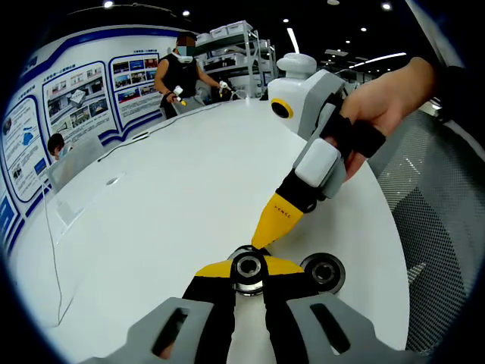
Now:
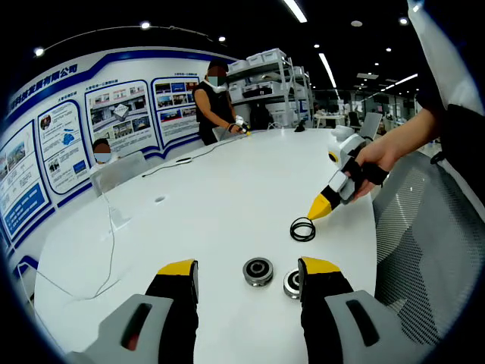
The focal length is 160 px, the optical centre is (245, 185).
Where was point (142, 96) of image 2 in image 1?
[100, 78]
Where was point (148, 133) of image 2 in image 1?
[106, 117]
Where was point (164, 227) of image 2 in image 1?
[113, 217]
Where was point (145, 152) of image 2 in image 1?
[104, 137]
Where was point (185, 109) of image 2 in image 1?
[143, 87]
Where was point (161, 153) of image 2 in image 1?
[119, 136]
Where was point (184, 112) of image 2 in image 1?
[143, 90]
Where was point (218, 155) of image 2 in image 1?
[178, 129]
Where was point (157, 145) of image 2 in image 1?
[115, 128]
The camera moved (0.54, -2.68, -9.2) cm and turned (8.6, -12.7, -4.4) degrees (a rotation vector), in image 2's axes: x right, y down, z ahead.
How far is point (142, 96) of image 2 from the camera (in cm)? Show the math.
Match in image 1: (100, 78)
Lens distortion: too large to triangulate
Depth ≈ 160.3 cm
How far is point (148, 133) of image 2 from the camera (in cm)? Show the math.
Match in image 1: (106, 117)
Lens distortion: too large to triangulate
Depth ≈ 184.2 cm
